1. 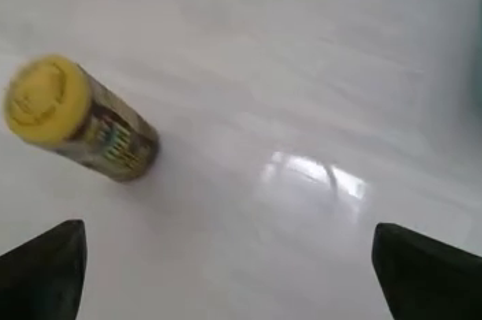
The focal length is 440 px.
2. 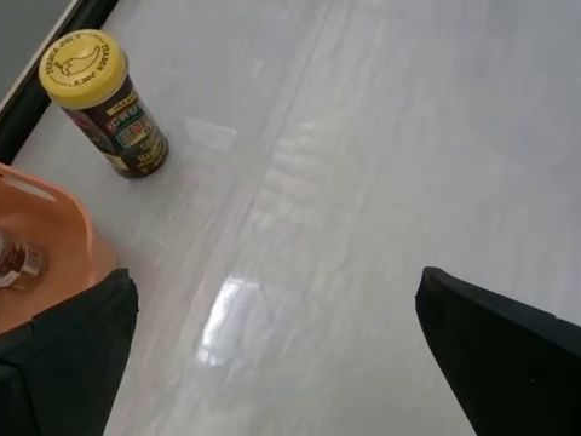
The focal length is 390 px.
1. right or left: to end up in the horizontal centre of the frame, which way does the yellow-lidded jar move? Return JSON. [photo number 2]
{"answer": "right"}
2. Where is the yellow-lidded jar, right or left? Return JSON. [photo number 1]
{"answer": "left"}
